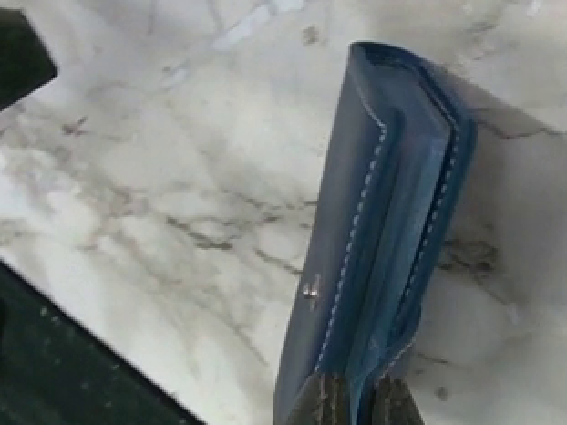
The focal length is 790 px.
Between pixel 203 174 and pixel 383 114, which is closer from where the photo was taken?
pixel 383 114

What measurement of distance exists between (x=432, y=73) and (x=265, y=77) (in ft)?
0.20

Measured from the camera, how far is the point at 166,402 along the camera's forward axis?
1.010 feet

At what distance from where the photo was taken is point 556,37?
0.19 metres

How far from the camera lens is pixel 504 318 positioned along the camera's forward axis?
20.8 centimetres

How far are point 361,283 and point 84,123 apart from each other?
0.18 metres

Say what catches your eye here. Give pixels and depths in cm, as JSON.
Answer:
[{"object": "holder", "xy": [374, 241], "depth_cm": 15.6}]

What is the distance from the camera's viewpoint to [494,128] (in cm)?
20.1

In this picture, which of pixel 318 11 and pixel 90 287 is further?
pixel 90 287

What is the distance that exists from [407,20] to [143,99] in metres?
0.11

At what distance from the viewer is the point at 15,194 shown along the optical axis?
342mm

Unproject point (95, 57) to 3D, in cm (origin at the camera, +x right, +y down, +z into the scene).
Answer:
(-6.4, -5.3, 29.6)

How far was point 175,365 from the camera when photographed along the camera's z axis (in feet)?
0.98

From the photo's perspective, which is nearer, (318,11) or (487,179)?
(487,179)

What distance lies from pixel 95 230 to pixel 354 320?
0.17 m

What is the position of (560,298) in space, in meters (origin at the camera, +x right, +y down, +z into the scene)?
(0.072, 0.022, 0.196)

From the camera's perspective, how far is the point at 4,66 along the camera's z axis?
16.0cm

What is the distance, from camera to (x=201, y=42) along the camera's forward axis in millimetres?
262
